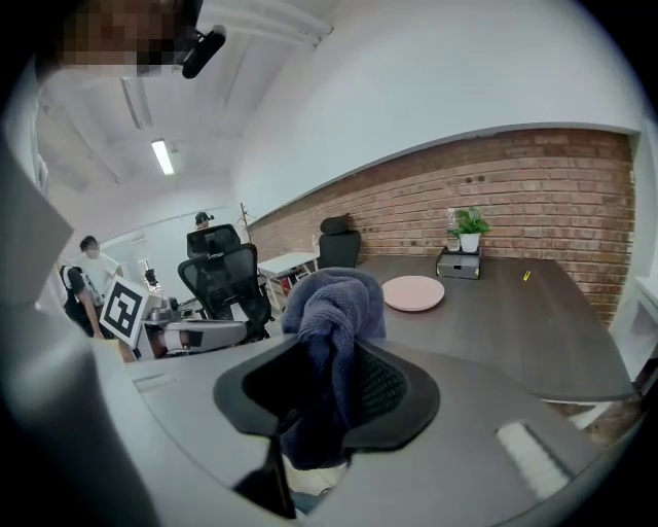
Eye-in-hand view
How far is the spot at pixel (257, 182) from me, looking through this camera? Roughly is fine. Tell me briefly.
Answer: The estimated depth of the spot at pixel (257, 182) from the camera is 229 centimetres.
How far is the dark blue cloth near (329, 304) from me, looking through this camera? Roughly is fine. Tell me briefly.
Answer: The estimated depth of the dark blue cloth near (329, 304) from the camera is 10 centimetres.
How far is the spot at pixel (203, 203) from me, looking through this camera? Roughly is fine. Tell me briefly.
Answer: The estimated depth of the spot at pixel (203, 203) from the camera is 299 centimetres.
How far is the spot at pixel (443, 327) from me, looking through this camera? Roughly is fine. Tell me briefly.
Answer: The estimated depth of the spot at pixel (443, 327) from the camera is 37 centimetres.
